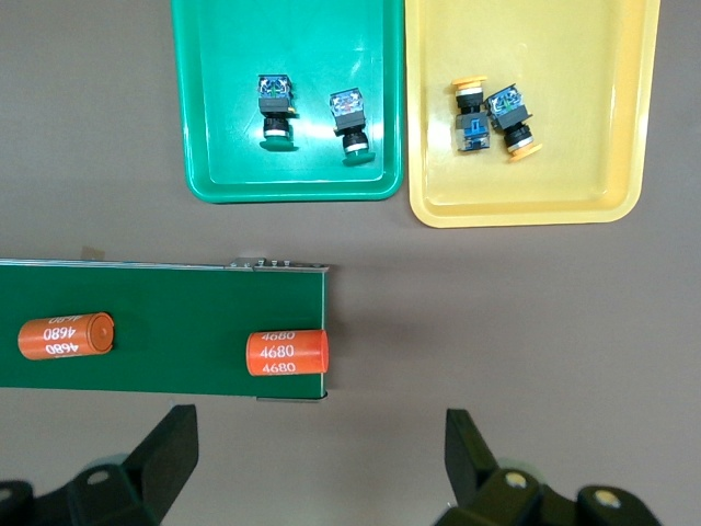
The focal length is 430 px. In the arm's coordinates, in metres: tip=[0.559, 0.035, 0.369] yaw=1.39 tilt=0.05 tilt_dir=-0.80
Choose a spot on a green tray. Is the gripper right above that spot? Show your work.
Green tray: at (334, 46)
Going straight down, the gripper lands at: (350, 265)
Offset right in the image ≈ -0.015 m
Offset up in the image ≈ 0.256 m
Image right, in the arm's axes = (cos(yaw), sin(yaw)) = (cos(1.39), sin(1.39)) = (0.180, 0.984)
Image up, in the arm's axes = (-sin(yaw), cos(yaw)) = (-0.984, 0.180)
Move = offset right × image right + offset up × image up = -0.015 × (0.180, 0.984) + 0.256 × (-0.984, 0.180) = (-0.255, 0.031) m
Target = tip + move = (0.559, 0.035) + (-0.255, 0.031) = (0.304, 0.066) m
Length of the move = √((-0.255)² + 0.031²) = 0.257 m
Lined up (within 0.02 m)? 0.257 ≥ 0.02, so no
